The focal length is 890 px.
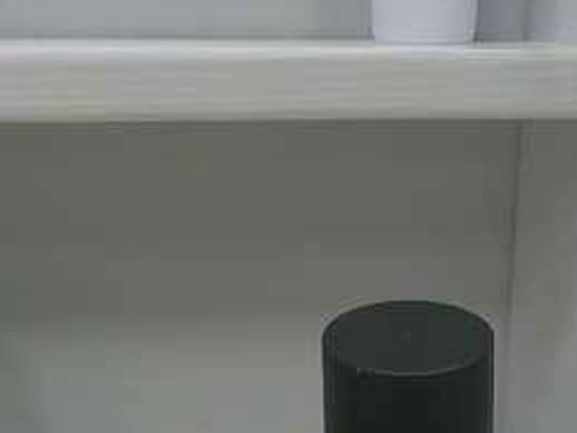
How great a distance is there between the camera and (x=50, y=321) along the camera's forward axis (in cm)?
32.4

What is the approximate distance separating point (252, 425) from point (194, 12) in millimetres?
152

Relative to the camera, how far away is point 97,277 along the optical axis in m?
0.322

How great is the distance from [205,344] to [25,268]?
69 millimetres

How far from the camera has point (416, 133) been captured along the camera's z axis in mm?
315

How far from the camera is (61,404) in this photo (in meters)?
0.331

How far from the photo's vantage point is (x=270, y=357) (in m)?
0.331

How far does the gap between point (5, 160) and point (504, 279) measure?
18.3 cm

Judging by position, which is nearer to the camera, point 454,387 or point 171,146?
point 454,387

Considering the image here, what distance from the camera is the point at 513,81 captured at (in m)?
0.220

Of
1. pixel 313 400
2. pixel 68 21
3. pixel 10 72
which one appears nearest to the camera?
pixel 10 72

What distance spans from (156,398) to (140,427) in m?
0.013

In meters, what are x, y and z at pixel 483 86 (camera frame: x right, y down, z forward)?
(0.049, -0.032, 0.220)

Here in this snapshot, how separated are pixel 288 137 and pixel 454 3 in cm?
8.1

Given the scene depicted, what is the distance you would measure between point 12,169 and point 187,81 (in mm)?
119

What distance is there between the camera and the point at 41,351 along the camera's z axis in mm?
326

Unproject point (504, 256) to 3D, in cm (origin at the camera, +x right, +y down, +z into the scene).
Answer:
(8.1, 1.5, 32.7)

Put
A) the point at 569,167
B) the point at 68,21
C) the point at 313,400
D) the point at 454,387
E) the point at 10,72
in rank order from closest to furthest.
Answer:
1. the point at 454,387
2. the point at 10,72
3. the point at 569,167
4. the point at 68,21
5. the point at 313,400

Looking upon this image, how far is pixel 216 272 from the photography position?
1.060 ft

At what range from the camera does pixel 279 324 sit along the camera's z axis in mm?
328

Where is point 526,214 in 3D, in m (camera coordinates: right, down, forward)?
(0.084, -0.001, 0.306)

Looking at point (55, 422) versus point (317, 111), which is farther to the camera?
point (55, 422)

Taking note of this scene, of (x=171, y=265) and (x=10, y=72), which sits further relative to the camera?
(x=171, y=265)
